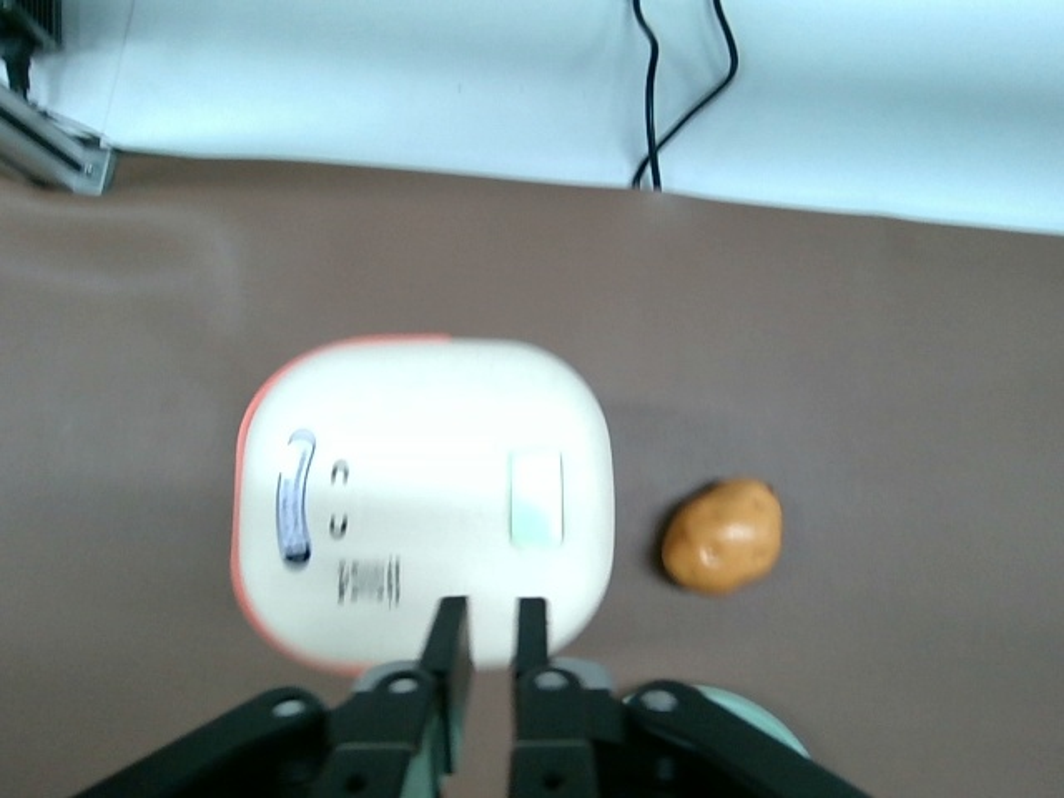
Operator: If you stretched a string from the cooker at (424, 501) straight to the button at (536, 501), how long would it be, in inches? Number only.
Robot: 2.1
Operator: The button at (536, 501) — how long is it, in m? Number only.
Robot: 0.047
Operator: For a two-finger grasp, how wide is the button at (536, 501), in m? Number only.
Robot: 0.026
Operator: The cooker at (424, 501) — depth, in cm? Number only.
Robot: 30.9
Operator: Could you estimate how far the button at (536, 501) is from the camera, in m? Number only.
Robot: 0.310
